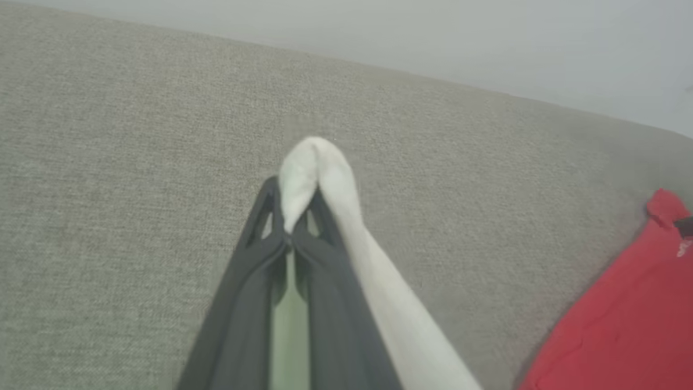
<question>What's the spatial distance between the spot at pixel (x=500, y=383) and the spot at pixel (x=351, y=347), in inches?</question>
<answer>5.3in</answer>
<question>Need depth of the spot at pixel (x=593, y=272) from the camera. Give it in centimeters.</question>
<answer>23.9cm</answer>
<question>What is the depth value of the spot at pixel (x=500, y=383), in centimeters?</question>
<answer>17.1cm</answer>
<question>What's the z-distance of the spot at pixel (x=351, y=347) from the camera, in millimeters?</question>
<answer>63mm</answer>
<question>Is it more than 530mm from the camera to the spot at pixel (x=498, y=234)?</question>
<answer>No</answer>
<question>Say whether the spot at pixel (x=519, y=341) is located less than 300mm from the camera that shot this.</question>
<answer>Yes</answer>
